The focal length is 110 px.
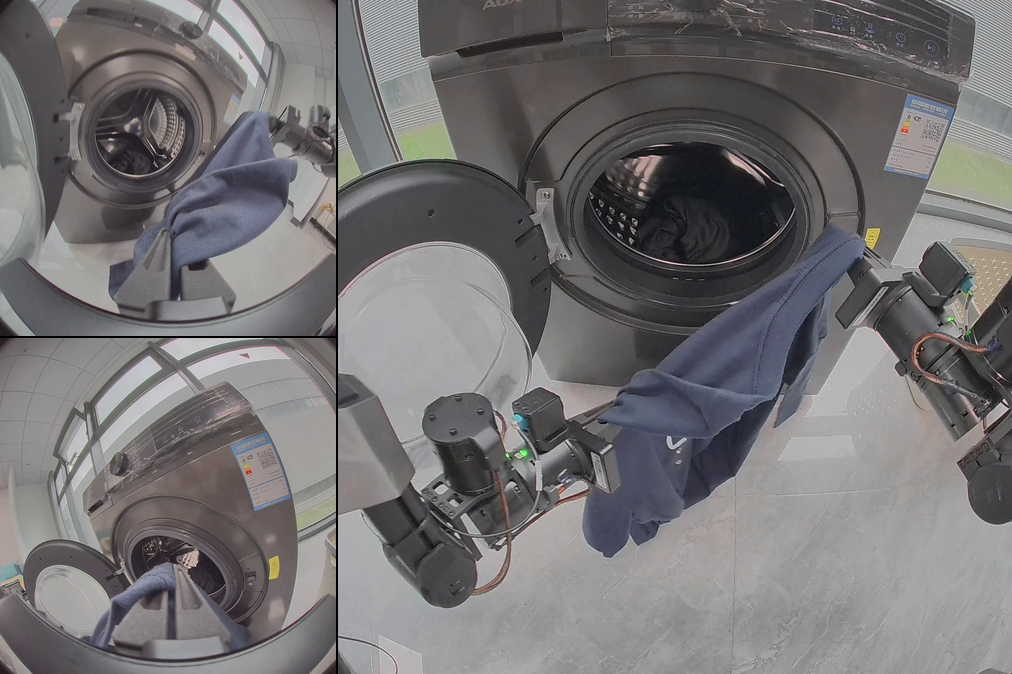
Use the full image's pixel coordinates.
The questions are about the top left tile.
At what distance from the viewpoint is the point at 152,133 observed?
22.76 inches

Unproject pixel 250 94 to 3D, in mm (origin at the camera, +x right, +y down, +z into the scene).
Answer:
(1376, -1243, 1416)

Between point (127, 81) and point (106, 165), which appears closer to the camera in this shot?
point (127, 81)

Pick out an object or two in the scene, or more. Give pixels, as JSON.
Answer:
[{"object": "garment", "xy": [234, 192]}]

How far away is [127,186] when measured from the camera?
1.079 feet

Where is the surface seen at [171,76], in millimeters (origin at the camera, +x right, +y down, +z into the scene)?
(8, -226, 234)

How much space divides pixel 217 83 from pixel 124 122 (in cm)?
40.9

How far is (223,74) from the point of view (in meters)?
0.26

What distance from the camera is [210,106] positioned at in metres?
0.31

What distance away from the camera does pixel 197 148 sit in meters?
0.37

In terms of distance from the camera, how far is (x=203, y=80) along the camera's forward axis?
0.26 metres

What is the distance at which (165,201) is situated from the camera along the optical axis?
0.42 metres

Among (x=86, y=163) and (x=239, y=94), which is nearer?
(x=86, y=163)

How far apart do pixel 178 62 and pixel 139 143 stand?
0.42 metres

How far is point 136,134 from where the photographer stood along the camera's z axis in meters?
0.54

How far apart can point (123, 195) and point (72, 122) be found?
0.802 feet

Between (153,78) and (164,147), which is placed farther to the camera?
(164,147)

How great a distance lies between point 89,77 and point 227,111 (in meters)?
0.41
